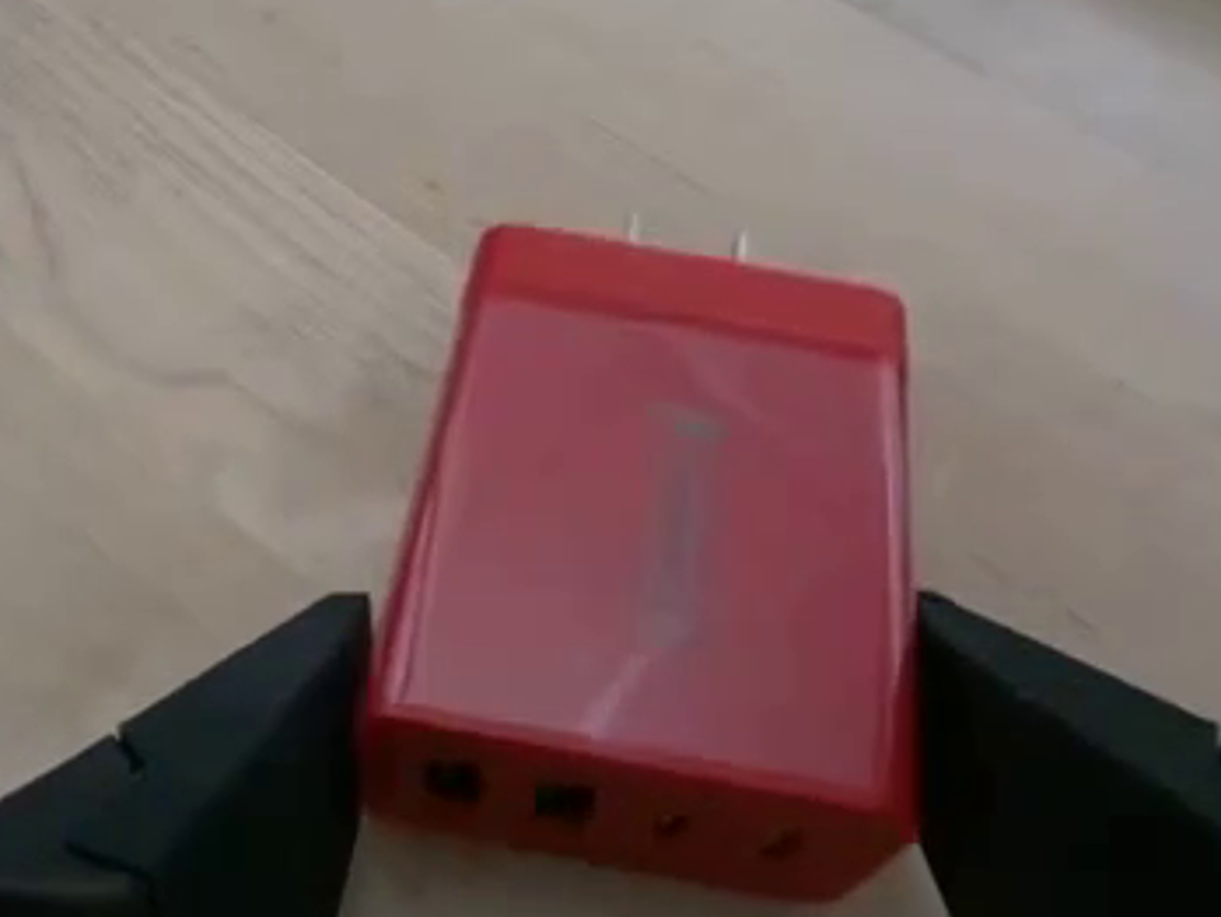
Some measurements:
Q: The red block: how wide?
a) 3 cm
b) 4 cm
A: b)
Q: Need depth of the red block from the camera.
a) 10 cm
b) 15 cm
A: a)
